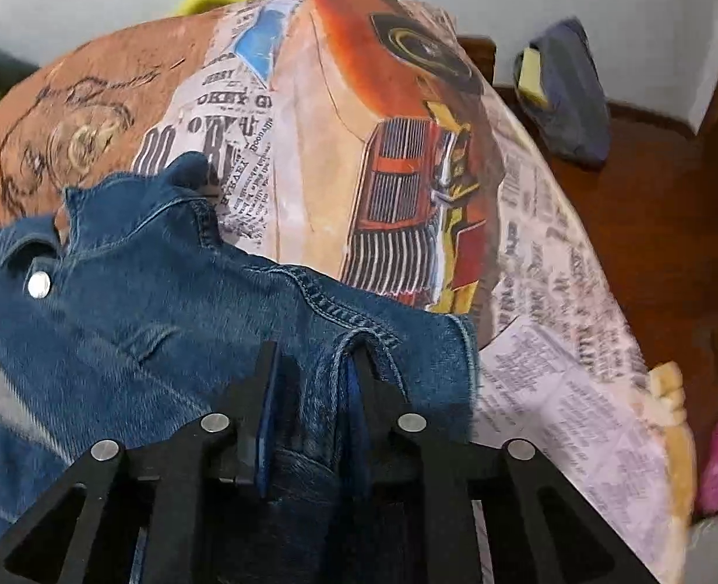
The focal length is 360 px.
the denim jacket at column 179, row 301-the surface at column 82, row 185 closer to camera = The denim jacket at column 179, row 301
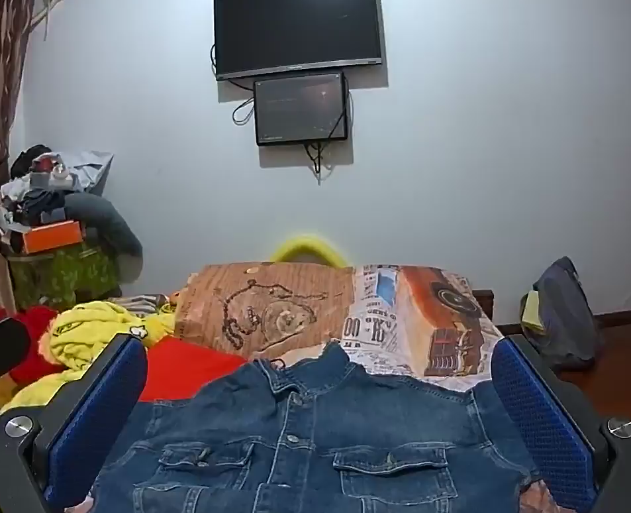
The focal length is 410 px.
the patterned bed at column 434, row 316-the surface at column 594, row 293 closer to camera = The patterned bed at column 434, row 316
